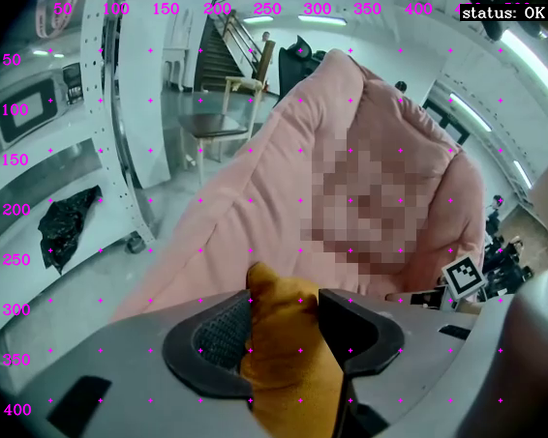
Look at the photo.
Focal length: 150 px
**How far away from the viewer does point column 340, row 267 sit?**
About 34.4 centimeters.

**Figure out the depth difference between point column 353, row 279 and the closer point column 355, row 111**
About 6.7 centimeters.

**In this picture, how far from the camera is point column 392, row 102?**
About 23.8 centimeters.

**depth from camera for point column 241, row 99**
About 227.9 centimeters.

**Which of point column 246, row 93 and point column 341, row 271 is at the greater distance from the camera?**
Point column 246, row 93.

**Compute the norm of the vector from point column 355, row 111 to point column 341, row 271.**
About 40.8 centimeters.

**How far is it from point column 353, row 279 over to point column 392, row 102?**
About 48.3 centimeters.

